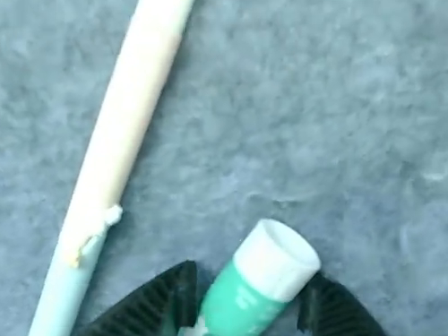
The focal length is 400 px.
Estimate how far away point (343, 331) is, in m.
0.094
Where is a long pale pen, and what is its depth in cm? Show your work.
Pixel: (118, 154)
Opposite edges: (80, 173), (124, 189)
Size in the image = sqrt((124 - 80)**2 + (189 - 173)**2) = 47 px
Real size ~ 1.2 cm
Depth = focal length * real size / size in the image = 400 * 1.2 / 47 = 10.2 cm
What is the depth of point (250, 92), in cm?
10.4
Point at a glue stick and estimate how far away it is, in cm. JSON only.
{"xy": [277, 254], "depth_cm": 9.6}
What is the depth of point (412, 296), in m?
0.117
